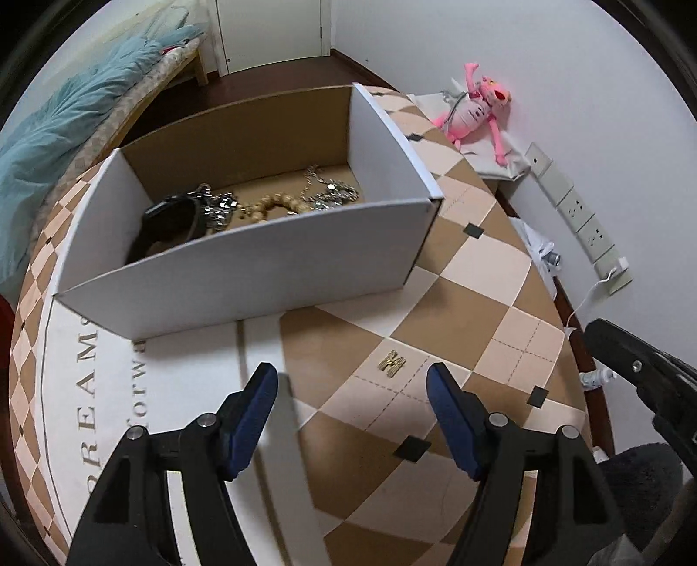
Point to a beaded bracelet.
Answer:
(275, 203)

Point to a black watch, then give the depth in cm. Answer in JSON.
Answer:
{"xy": [173, 217], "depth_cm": 14.6}

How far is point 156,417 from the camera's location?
0.11m

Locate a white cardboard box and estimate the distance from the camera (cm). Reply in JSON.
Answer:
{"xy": [244, 269], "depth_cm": 9.8}

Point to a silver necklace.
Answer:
(330, 191)

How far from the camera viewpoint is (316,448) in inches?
4.45

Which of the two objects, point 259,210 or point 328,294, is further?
point 259,210

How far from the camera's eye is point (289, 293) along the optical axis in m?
0.12

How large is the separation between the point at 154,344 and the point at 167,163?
0.13 m

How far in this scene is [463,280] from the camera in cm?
15.5

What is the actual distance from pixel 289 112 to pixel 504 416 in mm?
200

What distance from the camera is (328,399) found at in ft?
0.41

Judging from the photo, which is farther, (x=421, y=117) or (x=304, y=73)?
(x=304, y=73)

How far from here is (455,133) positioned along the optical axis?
24.76 inches

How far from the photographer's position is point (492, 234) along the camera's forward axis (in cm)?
17.2

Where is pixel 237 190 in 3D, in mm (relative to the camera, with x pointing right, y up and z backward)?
(-86, 81, -181)

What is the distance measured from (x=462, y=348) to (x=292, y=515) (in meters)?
0.13

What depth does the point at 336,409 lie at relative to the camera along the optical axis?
0.400 ft

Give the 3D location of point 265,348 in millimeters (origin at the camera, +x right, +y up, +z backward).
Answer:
(-44, -28, -134)

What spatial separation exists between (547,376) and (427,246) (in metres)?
0.12

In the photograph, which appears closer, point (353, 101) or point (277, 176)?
point (353, 101)
